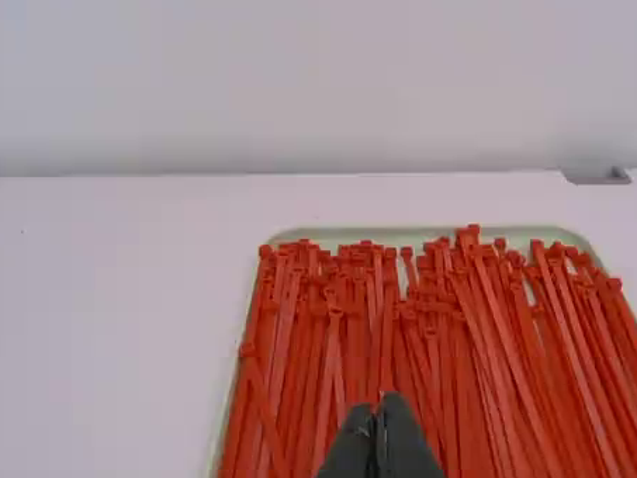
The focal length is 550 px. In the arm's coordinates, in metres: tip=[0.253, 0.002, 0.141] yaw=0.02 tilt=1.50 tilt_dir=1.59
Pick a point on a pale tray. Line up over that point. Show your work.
Pale tray: pixel (407, 234)
Spot straight below the gripper: below the image
Gap right in the image ~ 0.025 m
Gap up in the image ~ 0.333 m
Image right, in the arm's axes = (cos(yaw), sin(yaw)) = (cos(0.02), sin(0.02)) = (1.000, 0.020)
Image up, in the arm's axes = (-sin(yaw), cos(yaw)) = (-0.020, 1.000)
Move = gap right * image right + gap up * image up = 0.025 * (1.000, 0.020) + 0.333 * (-0.020, 1.000) = (0.018, 0.334) m
New position = tip + move = (0.253, 0.002) + (0.018, 0.334) = (0.271, 0.336) m
Distance to move = sqrt(0.018**2 + 0.334**2) = 0.334 m
Lined up already (within 0.02 m)? 0.334 >= 0.02, so no
